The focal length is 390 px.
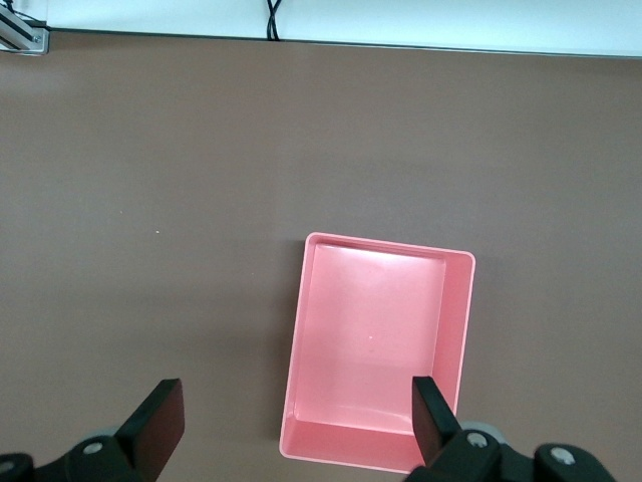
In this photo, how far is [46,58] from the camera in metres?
0.656

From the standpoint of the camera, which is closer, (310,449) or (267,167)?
(310,449)

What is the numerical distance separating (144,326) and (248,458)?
27.8 centimetres

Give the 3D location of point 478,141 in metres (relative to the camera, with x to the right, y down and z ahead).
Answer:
(0.257, -0.168, 0.640)

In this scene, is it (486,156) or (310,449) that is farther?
(486,156)

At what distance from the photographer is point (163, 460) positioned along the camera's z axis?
131mm

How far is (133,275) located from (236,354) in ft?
0.711

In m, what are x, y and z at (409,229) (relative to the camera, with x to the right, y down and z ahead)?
(0.142, -0.022, 0.640)

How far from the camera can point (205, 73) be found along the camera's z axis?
2.132 ft

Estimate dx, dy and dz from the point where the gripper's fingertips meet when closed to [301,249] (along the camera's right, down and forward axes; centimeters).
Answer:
(-2.6, -4.8, 47.9)

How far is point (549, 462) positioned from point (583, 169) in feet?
2.238

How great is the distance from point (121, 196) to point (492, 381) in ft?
2.256

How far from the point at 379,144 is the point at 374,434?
1.552 ft

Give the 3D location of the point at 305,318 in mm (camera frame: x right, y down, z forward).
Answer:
(-30, 126, 641)

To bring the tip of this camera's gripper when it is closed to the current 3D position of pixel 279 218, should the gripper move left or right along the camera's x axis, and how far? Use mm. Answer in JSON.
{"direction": "left", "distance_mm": 62}

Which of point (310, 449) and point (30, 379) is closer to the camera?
point (310, 449)

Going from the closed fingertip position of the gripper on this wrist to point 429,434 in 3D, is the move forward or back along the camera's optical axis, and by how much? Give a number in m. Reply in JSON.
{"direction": "back", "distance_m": 0.040}

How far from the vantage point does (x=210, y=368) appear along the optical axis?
25.27 inches

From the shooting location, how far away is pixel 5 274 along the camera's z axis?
651mm

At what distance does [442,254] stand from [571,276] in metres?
0.227

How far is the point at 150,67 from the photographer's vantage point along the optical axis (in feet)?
2.138

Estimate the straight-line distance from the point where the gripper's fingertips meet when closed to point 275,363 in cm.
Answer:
50.1

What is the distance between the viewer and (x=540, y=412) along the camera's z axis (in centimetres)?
63.1

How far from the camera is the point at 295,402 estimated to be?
63.8 cm

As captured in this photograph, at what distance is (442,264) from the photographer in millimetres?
638
